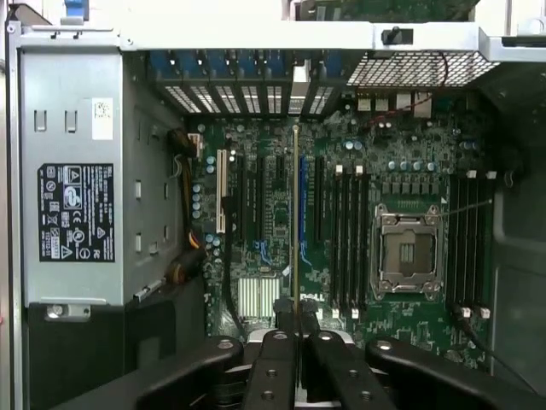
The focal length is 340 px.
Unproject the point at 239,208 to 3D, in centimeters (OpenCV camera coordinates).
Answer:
(-3.4, 0.0, 35.3)

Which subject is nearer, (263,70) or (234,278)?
(263,70)

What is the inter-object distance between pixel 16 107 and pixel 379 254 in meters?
0.334

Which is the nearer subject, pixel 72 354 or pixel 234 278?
pixel 72 354

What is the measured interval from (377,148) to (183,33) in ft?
0.752

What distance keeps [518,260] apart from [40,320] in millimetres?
406

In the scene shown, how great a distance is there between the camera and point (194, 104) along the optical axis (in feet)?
1.034

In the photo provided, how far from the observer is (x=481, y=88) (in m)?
0.305

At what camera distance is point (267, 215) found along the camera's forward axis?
362 mm

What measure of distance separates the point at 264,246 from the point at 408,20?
26.6cm

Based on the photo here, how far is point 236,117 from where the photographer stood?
360 millimetres

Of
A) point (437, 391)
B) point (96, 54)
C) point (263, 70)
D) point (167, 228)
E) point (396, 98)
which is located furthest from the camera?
point (396, 98)

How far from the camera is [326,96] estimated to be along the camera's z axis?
286 mm

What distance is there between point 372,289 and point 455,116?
20.6 centimetres

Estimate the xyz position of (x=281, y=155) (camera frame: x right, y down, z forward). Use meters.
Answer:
(0.011, -0.058, 0.360)

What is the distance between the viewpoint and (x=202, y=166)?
1.183 ft

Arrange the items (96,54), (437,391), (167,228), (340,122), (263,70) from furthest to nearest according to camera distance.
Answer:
(340,122), (167,228), (263,70), (96,54), (437,391)

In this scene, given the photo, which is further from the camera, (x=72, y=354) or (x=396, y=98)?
(x=396, y=98)

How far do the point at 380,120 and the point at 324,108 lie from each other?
71mm

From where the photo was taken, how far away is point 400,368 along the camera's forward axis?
92 millimetres

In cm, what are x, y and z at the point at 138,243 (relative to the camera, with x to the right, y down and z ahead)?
(-9.7, 2.5, 24.3)

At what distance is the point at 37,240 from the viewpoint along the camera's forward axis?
0.218 m

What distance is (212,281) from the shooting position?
366mm
